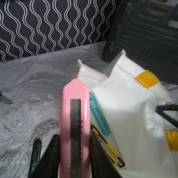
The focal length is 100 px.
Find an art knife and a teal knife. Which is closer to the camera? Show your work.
Art knife: at (75, 92), depth ≈ 9.2 cm
Teal knife: at (99, 115), depth ≈ 38.3 cm
Depths: 9.2 < 38.3
Answer: art knife
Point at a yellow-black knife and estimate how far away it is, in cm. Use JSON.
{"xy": [107, 147], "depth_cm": 34.0}
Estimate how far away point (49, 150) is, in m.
0.073
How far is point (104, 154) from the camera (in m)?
0.068
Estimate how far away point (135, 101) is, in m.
0.292
